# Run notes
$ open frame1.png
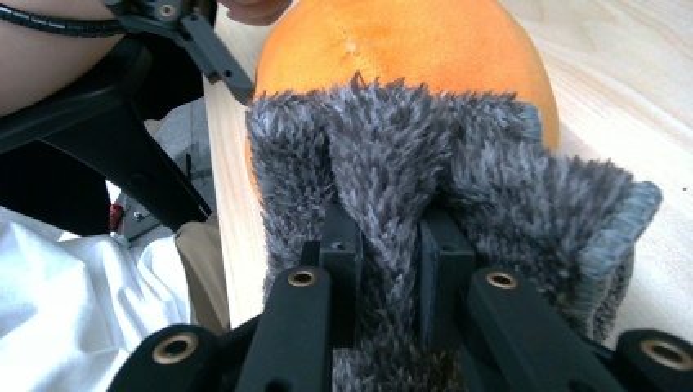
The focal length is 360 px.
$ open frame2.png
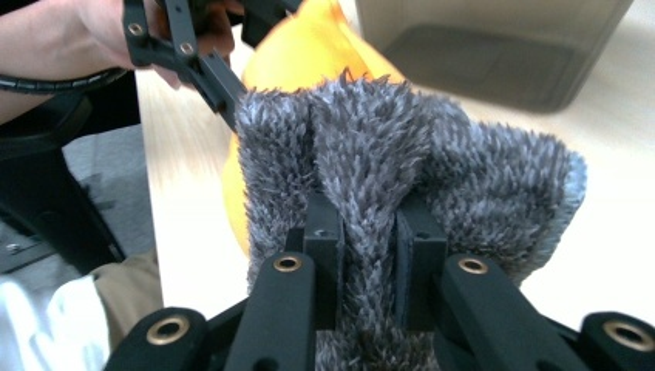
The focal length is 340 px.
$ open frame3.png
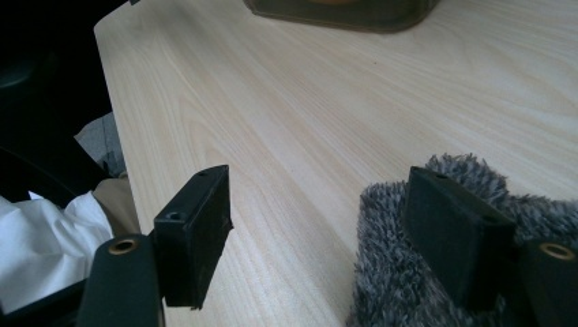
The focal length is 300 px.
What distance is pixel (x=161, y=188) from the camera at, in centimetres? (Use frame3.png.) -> 22.1
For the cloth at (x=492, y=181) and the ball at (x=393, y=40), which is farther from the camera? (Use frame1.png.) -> ball
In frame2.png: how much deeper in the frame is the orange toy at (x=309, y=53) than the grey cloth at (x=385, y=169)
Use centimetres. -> 7.7
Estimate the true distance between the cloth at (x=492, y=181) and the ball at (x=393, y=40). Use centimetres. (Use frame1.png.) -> 6.3
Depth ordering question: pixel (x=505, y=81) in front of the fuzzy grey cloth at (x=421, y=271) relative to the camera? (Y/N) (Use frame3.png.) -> N
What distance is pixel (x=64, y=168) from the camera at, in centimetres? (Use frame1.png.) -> 109.1
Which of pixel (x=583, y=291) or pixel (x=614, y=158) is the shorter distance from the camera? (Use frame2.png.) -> pixel (x=583, y=291)
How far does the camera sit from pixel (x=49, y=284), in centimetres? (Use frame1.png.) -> 28.1
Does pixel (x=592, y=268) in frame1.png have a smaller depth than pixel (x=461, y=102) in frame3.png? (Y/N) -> Y
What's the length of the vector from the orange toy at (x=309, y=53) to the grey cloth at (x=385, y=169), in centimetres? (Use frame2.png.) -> 9.8
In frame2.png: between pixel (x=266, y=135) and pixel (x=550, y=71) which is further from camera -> pixel (x=550, y=71)
